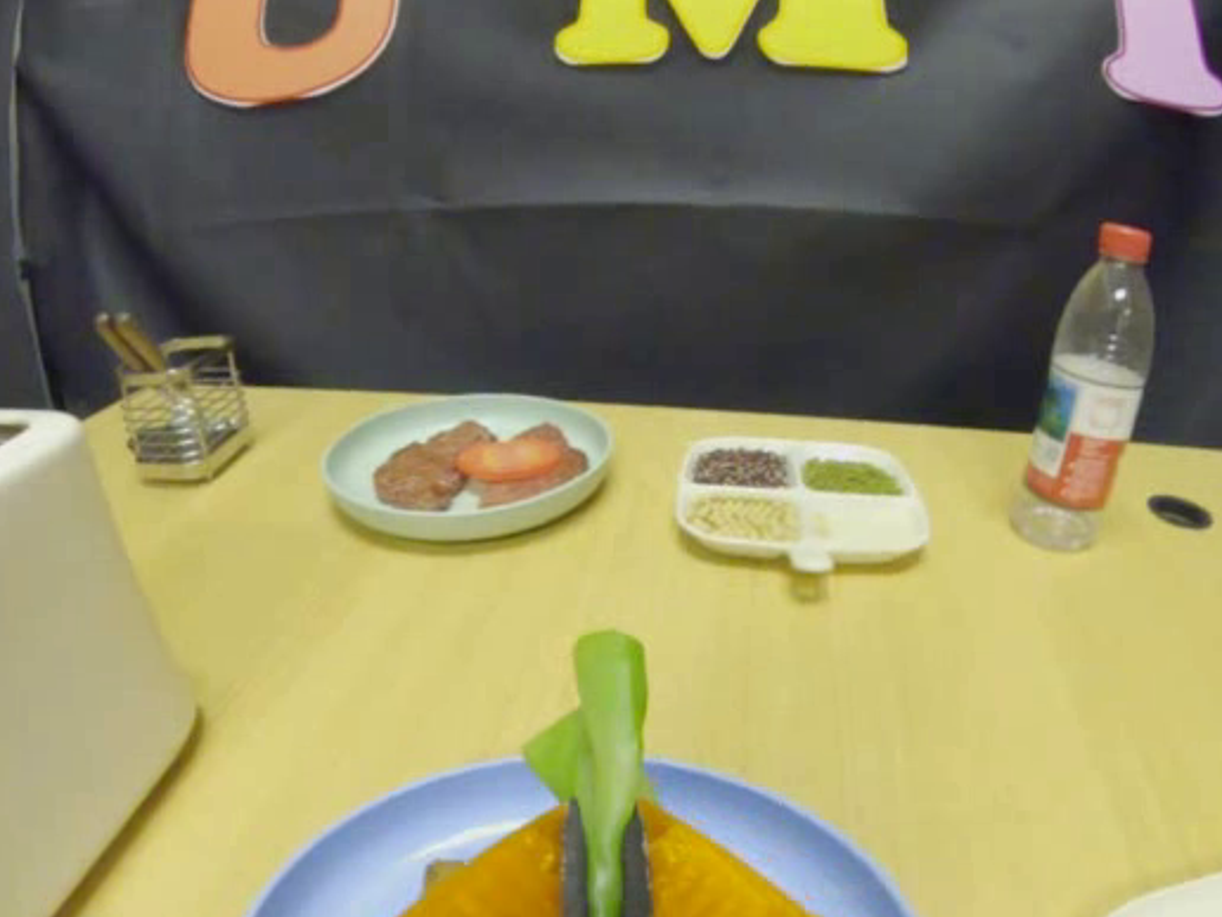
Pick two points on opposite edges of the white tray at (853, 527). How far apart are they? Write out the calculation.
Actual size ≈ 16.7 cm
Edge pixels: (676, 495), (926, 516)
Apparent size = sqrt((926 - 676)^2 + (516 - 495)^2) = 251 px
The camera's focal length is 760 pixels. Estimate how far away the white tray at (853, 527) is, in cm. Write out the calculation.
Distance = focal length * actual size / apparent size = 760 * 16.7 / 251 = 50.6 cm
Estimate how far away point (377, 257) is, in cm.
76.1
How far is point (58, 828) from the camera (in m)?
0.179
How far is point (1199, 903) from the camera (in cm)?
17.6
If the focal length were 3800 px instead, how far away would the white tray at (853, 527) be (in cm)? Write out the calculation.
Distance = focal length * actual size / apparent size = 3800 * 16.7 / 251 = 252.8 cm
